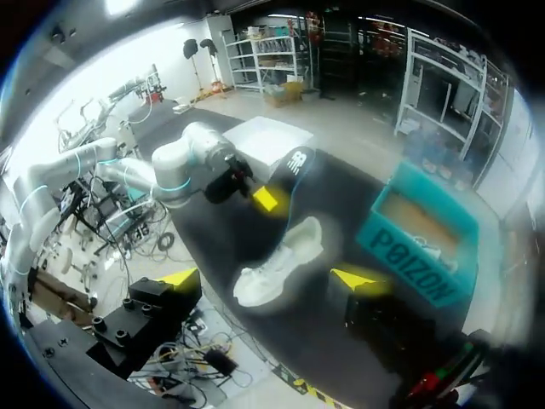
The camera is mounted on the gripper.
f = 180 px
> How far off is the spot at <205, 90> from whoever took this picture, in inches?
The spot at <205, 90> sits about 155.8 in away.
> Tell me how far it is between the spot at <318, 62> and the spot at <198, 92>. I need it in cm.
About 310.2 cm, straight-line.
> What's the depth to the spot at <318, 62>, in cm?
275.3 cm, roughly.
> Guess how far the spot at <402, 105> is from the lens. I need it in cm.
That's 172.7 cm.
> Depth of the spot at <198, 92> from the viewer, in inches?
Estimated at 151.6 in.
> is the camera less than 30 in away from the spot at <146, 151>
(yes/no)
no
